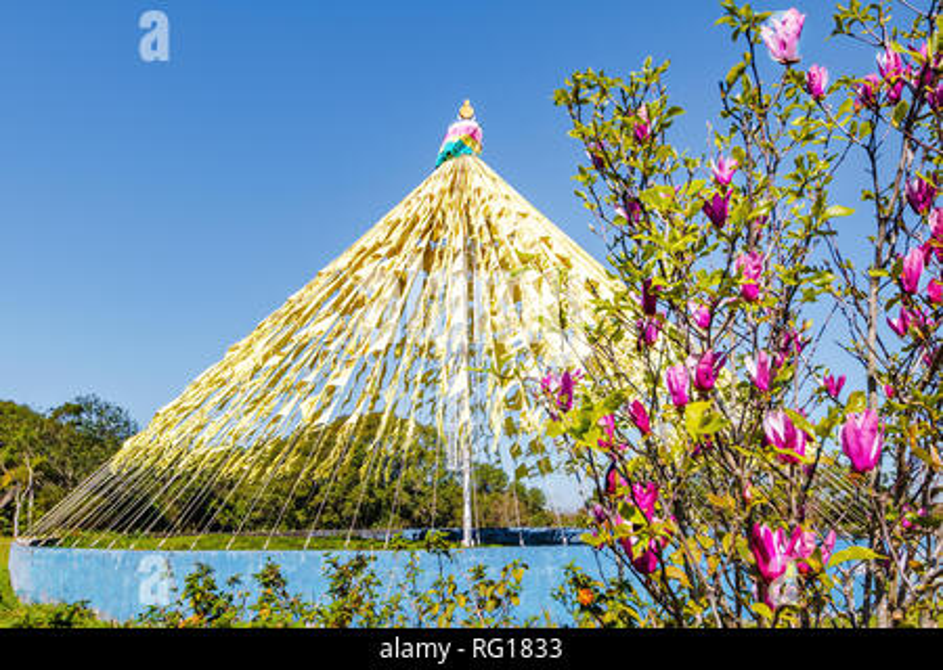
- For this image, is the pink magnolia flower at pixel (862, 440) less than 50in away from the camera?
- Yes
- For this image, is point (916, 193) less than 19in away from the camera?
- No
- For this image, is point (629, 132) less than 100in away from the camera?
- Yes
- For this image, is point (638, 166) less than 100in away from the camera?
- Yes
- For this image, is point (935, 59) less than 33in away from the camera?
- No
